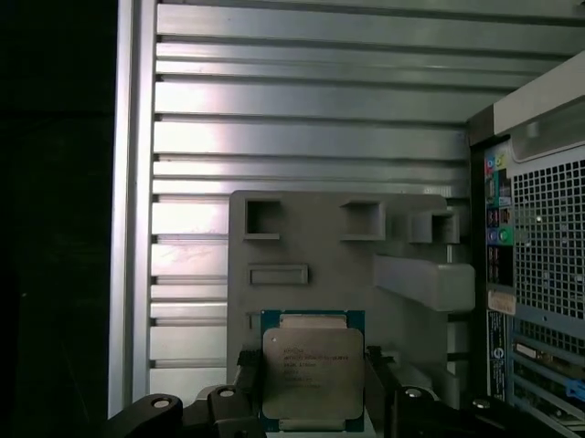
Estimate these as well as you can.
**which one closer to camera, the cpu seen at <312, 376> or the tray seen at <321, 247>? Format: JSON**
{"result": "cpu"}

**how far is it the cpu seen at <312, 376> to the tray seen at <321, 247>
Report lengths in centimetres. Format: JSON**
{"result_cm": 20.9}

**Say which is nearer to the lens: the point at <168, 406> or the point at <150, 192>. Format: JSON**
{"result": "point at <168, 406>"}

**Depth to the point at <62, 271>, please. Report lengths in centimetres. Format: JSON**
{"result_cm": 114.9}

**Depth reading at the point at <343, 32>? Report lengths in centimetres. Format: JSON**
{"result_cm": 37.3}

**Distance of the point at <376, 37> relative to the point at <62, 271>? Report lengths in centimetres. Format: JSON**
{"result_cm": 117.9}

